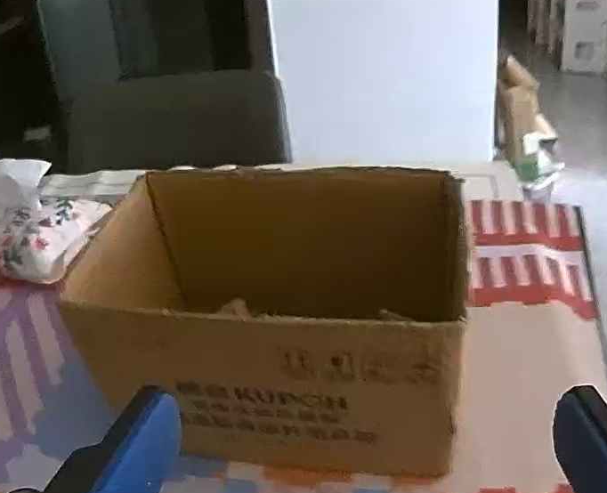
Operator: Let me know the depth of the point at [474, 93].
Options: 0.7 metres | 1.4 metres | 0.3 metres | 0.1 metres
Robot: 1.4 metres
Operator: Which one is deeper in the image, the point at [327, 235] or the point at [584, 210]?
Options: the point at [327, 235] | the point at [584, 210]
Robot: the point at [584, 210]
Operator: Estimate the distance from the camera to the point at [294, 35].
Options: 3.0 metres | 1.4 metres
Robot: 1.4 metres
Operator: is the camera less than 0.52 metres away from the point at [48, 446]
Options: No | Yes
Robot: Yes
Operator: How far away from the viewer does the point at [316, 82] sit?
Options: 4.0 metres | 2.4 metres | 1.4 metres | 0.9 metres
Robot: 1.4 metres
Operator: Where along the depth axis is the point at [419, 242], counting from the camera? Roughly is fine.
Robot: 0.4 metres.
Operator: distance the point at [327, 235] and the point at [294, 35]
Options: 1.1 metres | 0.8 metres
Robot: 1.1 metres
